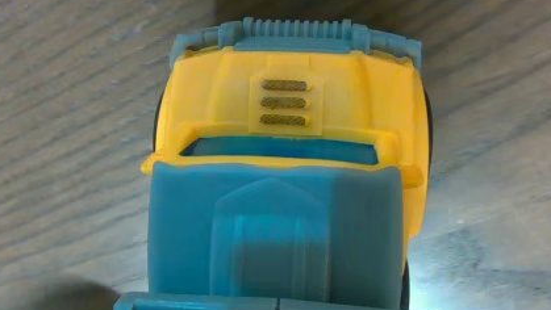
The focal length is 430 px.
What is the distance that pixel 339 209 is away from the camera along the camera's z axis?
6.9cm

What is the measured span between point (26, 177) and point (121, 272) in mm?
45

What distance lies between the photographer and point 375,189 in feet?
0.230

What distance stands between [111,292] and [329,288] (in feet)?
0.361

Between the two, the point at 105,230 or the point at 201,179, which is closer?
the point at 201,179

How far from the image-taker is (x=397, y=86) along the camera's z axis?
0.279 ft

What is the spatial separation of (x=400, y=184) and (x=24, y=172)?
126mm

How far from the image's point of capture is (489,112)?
0.120 metres

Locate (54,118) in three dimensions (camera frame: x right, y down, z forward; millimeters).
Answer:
(-70, -11, 136)

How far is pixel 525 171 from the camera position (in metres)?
0.122

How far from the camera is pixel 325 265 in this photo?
0.068 metres

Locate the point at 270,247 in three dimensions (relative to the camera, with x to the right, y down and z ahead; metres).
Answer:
(-0.001, 0.015, 0.069)

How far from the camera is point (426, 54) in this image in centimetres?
11.8

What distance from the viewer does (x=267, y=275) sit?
68 mm

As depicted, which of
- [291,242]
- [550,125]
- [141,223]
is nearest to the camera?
[291,242]

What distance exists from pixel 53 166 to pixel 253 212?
0.099 m

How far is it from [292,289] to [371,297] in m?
0.013

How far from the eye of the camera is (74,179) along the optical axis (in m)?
0.140

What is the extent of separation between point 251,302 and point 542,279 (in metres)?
0.110

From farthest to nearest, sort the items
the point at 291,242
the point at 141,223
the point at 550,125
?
the point at 141,223, the point at 550,125, the point at 291,242

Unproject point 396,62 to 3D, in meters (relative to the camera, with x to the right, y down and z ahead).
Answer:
(0.025, -0.019, 0.090)

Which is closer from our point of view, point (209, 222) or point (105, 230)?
point (209, 222)

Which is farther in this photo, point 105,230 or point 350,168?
point 105,230
